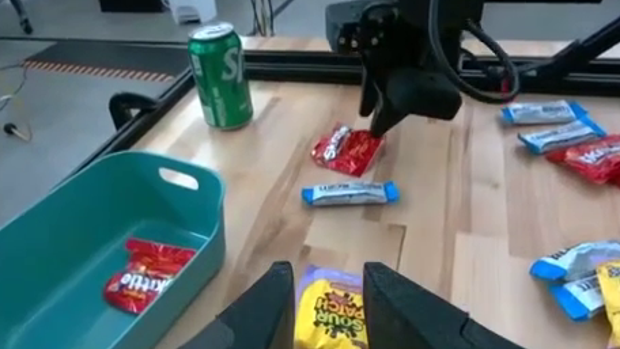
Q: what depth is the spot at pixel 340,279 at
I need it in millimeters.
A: Approx. 348mm
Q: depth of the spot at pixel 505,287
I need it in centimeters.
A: Approx. 35cm
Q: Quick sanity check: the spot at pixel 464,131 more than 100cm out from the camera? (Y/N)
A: N
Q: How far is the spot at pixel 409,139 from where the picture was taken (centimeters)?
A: Approx. 53cm
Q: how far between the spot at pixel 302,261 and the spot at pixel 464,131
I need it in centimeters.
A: Approx. 27cm
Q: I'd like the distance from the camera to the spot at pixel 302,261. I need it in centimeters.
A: Approx. 39cm
